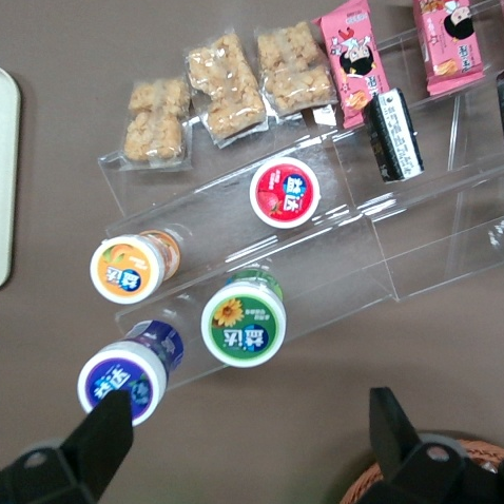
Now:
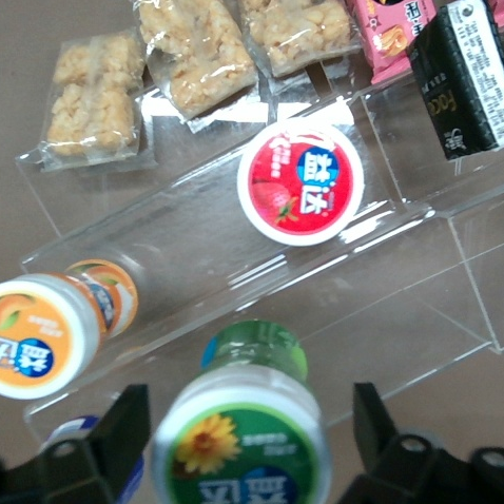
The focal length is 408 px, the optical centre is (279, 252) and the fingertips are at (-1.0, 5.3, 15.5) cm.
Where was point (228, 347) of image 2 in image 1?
[239, 279]
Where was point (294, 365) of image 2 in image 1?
[274, 289]
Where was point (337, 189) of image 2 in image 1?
[304, 198]
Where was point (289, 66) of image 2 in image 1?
[288, 111]
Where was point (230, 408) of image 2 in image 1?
[240, 296]
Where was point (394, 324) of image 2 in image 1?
[336, 279]
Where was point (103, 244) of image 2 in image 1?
[160, 220]
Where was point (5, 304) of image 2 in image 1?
[117, 249]
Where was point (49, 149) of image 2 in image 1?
[125, 156]
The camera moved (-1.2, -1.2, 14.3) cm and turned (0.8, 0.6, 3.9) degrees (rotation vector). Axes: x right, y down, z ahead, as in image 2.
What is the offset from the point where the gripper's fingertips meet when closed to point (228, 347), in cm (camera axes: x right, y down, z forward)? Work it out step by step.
Match in image 1: (239, 279)
Lens distortion: small
Corrected for the turn = (239, 279) rotated by (-0.8, -0.6, -3.9) degrees = (237, 288)
Disparity in y = 288 - 347 = -59 px
Pixels from centre = 288 - 252 = 36 px
Depth = (focal length * move down - pixels from centre * move ahead) / disparity = (408 * (-1.2) - 36 * 14.3) / (-59) = (-489.6 - 514.8) / (-59) = -1004.4 / (-59) = 17.0 cm
Right of the camera = (x - centre x) * depth / focal length = (228 - 279) * 17.0 / 408 = -2.1 cm
Down from the camera = (y - centre y) * depth / focal length = (347 - 252) * 17.0 / 408 = 4.0 cm
Offset = (right, down, depth) - fingertips = (-2.1, 4.0, 17.0) - (-1.0, 5.3, 15.5) = (-1.1, -1.3, 1.5) cm
Between the fingers? no
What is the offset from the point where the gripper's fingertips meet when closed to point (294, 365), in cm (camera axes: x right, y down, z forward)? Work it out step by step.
Match in image 1: (274, 289)
Lens distortion: small
Corrected for the turn = (274, 289) rotated by (-0.8, -0.6, -3.9) degrees = (272, 295)
Disparity in y = 295 - 365 = -70 px
Pixels from centre = 295 - 252 = 43 px
Depth = (focal length * move down - pixels from centre * move ahead) / disparity = (408 * (-1.2) - 43 * 14.3) / (-70) = (-489.6 - 614.9) / (-70) = -1104.5 / (-70) = 15.8 cm
Right of the camera = (x - centre x) * depth / focal length = (294 - 279) * 15.8 / 408 = 0.6 cm
Down from the camera = (y - centre y) * depth / focal length = (365 - 252) * 15.8 / 408 = 4.4 cm
Offset = (right, down, depth) - fingertips = (0.6, 4.4, 15.8) - (-1.0, 5.3, 15.5) = (1.6, -0.9, 0.3) cm
Between the fingers? yes
